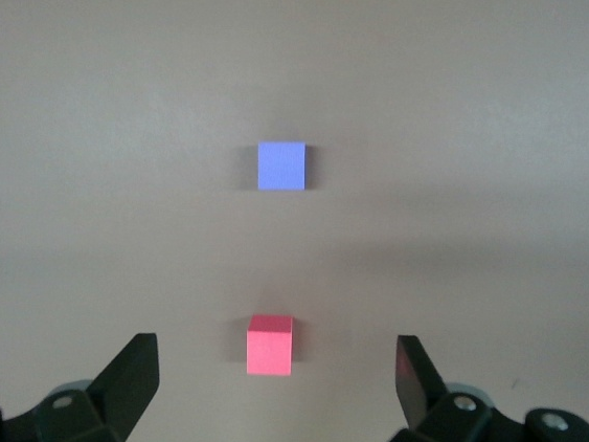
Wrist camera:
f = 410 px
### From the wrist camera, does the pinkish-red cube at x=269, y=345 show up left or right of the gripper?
Left.

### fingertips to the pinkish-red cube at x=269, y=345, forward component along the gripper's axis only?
15.0 inches.

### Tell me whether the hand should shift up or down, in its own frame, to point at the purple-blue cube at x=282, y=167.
Up.

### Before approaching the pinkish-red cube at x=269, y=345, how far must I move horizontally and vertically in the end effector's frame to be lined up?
Left by 1.4 inches, then down by 6.4 inches.

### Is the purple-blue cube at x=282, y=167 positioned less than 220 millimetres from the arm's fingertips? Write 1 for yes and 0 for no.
0

